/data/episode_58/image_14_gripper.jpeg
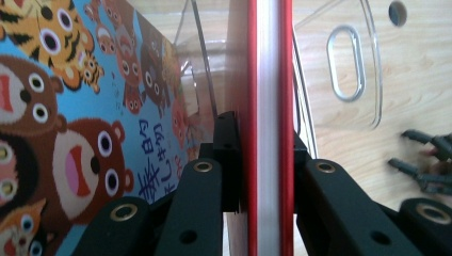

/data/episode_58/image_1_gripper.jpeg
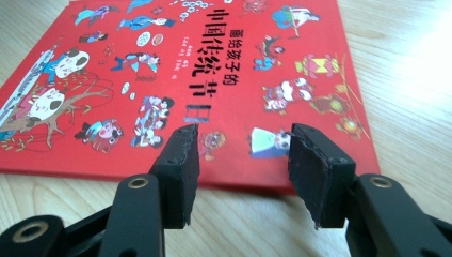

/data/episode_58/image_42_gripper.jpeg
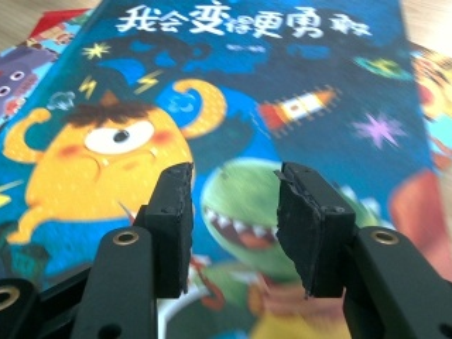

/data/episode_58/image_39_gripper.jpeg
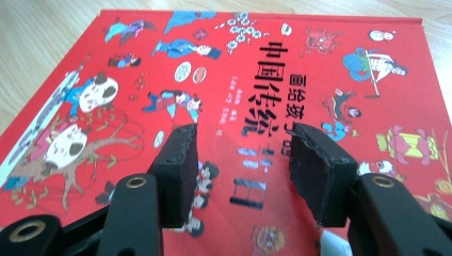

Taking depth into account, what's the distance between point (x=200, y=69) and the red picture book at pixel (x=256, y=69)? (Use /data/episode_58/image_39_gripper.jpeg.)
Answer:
Approx. 0.036 m.
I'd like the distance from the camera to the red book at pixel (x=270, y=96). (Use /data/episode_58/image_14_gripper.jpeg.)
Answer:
Approx. 0.069 m.
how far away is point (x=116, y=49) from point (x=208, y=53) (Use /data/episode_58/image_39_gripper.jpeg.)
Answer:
Approx. 0.071 m.
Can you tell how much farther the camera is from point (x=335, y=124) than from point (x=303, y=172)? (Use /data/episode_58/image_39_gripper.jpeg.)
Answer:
Approx. 0.037 m.
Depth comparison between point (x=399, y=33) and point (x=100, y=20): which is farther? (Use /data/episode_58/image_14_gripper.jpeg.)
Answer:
Point (x=399, y=33).
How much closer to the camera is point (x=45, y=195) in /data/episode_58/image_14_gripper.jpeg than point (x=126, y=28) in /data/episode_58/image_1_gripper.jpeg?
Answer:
0.118 m.
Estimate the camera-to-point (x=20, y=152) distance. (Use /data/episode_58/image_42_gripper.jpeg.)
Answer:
Approx. 0.156 m.
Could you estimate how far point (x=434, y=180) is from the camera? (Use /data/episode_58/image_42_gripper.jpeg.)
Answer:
Approx. 0.132 m.
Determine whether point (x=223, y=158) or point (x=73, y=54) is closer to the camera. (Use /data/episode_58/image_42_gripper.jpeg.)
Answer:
Point (x=223, y=158).
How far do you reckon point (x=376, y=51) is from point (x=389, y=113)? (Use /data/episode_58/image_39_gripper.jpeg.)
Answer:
Approx. 0.046 m.
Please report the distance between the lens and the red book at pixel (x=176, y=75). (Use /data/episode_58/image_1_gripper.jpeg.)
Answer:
Approx. 0.153 m.
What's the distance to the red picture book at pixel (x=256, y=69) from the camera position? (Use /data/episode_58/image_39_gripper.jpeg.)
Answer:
Approx. 0.145 m.
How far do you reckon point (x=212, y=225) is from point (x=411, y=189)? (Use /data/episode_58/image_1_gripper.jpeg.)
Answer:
Approx. 0.095 m.
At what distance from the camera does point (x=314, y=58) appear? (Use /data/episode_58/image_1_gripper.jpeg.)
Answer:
Approx. 0.145 m.
